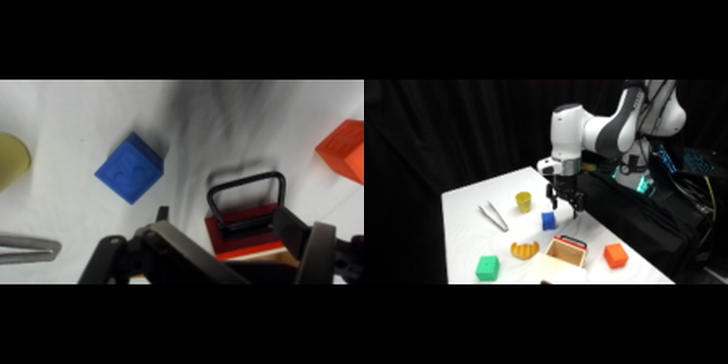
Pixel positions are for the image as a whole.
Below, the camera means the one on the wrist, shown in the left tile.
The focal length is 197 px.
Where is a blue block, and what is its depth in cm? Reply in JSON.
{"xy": [130, 169], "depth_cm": 22.5}
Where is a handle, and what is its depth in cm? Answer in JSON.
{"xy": [246, 195], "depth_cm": 30.2}
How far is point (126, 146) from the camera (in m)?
0.214
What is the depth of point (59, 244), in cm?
31.0
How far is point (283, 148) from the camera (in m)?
0.279
